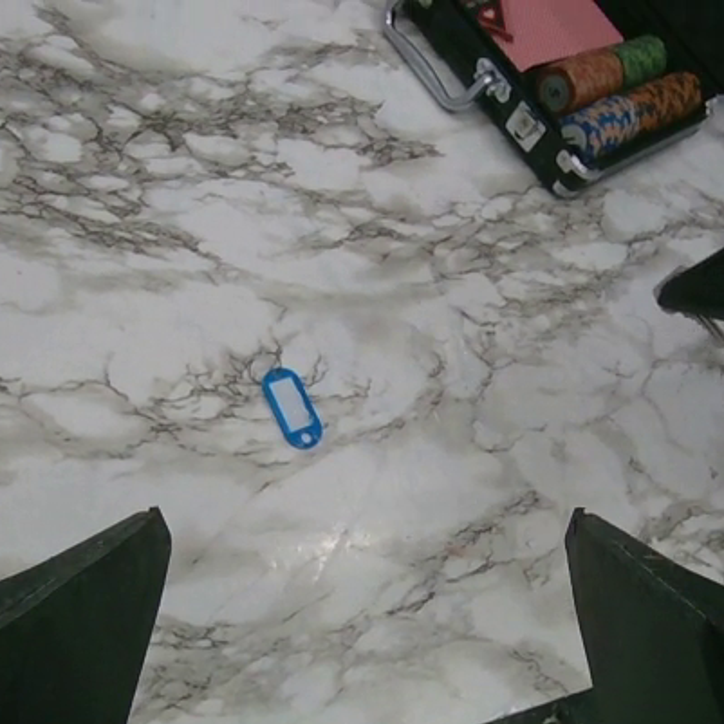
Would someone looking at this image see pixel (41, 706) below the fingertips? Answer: Yes.
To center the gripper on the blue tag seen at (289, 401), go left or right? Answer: Confirmed: left.
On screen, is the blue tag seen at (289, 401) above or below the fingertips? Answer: In the image, the blue tag seen at (289, 401) is above the fingertips.
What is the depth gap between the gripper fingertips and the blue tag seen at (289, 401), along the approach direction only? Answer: Around 18.7 centimetres to go.
